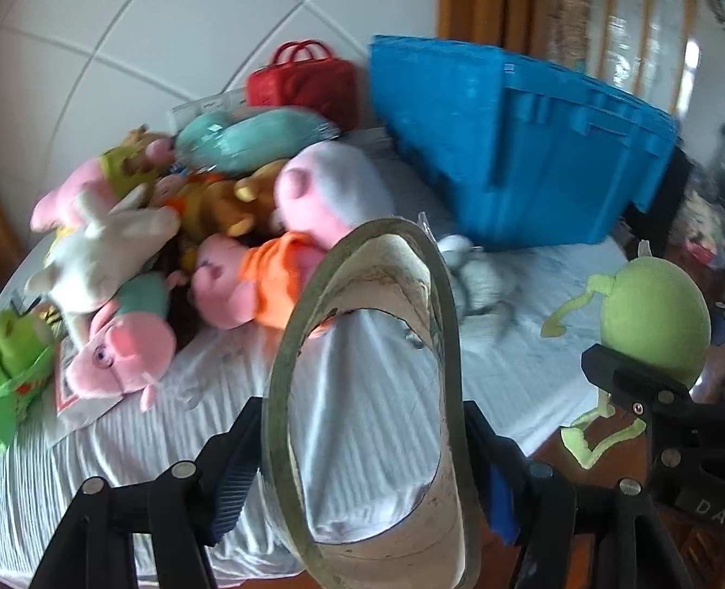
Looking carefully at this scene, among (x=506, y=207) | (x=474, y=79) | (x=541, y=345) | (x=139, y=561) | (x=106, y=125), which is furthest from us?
(x=106, y=125)

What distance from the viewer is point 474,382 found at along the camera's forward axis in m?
0.339

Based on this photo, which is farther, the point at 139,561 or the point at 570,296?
the point at 570,296

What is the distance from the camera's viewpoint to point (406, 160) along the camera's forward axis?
0.668 metres

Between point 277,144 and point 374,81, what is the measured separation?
404mm

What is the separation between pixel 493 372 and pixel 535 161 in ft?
0.911

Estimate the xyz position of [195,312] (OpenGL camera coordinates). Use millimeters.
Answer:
(-214, -20, -387)

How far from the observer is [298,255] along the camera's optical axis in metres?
0.358

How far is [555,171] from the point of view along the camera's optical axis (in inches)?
15.32

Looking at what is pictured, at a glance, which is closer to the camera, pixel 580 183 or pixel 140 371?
pixel 140 371

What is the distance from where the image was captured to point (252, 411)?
0.310 feet

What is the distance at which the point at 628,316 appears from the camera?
0.106m

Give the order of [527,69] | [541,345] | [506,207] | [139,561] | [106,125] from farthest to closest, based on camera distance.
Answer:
1. [106,125]
2. [506,207]
3. [541,345]
4. [527,69]
5. [139,561]

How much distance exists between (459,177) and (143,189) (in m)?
0.426

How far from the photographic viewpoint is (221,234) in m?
0.398

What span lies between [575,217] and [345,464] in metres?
0.513

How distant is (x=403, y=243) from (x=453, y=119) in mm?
367

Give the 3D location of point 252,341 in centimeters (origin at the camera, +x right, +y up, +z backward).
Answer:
(-13.0, -5.4, -37.8)

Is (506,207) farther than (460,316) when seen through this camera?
Yes

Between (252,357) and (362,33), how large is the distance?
3.266 feet

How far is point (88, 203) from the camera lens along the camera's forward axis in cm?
23.8

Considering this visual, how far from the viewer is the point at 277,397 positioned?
0.084 meters

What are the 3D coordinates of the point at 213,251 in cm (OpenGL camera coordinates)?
(-18.2, 5.5, -38.0)
